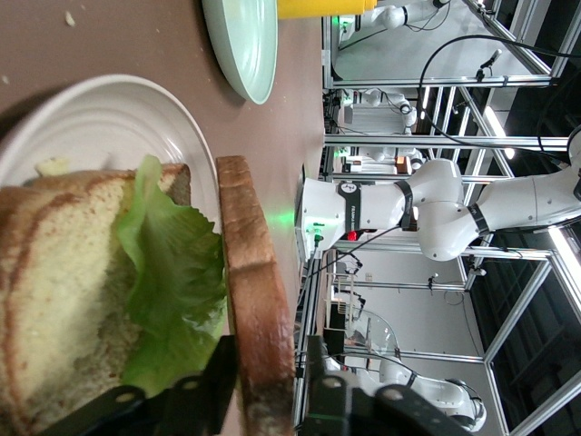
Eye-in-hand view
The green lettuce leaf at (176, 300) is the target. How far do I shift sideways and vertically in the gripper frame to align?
5.0cm to the left, then 2.1cm up
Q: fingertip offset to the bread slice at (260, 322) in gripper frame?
0.0cm to the left, then 3.5cm up, then 5.0cm back
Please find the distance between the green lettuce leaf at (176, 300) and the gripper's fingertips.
5.7cm
